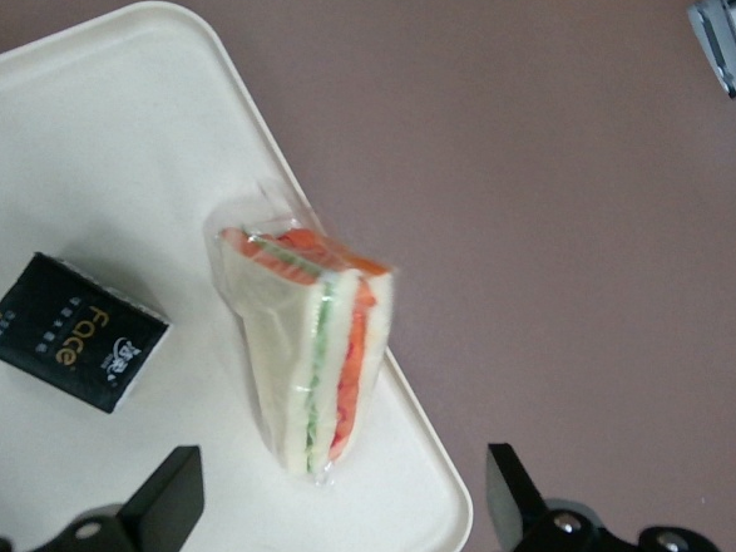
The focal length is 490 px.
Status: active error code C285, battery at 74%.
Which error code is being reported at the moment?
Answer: The error code being reported is C285.
What depth does the camera see the sandwich located at x=310, y=353 at? In m, please.
Answer: The sandwich located at x=310, y=353 sits about 0.215 m away.
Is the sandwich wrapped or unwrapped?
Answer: Wrapped
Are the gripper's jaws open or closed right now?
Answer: The gripper is open, with its two black fingers spread wide apart.
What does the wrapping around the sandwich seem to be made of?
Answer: Clear plastic film
